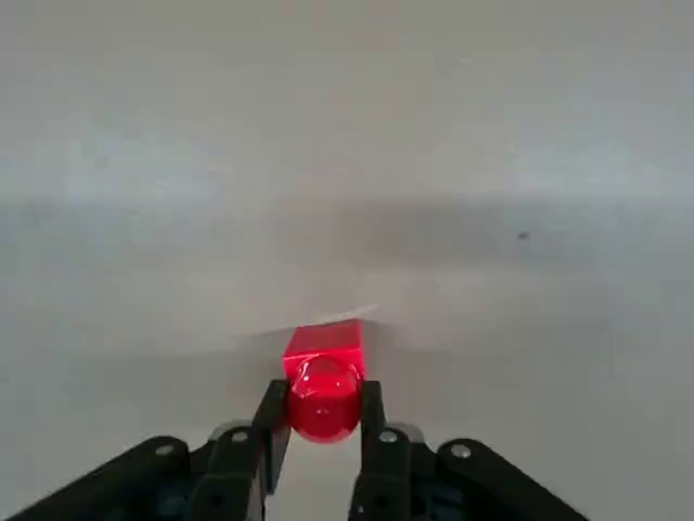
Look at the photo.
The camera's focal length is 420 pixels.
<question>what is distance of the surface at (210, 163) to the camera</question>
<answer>0.187 metres</answer>
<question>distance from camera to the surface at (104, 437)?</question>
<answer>0.202 metres</answer>
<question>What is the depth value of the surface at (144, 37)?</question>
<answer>0.180 metres</answer>
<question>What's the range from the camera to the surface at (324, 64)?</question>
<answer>0.184 metres</answer>
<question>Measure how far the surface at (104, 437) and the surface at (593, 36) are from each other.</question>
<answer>0.294 metres</answer>
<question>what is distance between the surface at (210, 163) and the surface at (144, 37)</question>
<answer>0.060 metres</answer>
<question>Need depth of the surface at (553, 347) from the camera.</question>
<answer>0.204 metres</answer>
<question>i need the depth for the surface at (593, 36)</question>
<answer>0.186 metres</answer>
